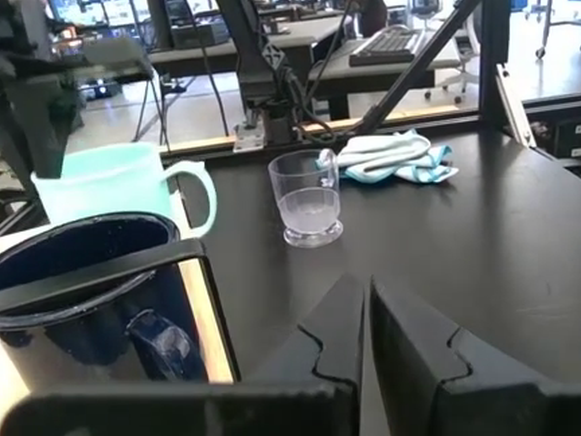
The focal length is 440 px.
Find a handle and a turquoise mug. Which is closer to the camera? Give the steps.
Handle: at (171, 347), depth ≈ 18.1 cm
Turquoise mug: at (112, 180), depth ≈ 28.8 cm
Comparison: 18.1 < 28.8
Closer: handle
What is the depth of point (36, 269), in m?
0.243
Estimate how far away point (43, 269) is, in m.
0.247
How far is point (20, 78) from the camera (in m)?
0.288
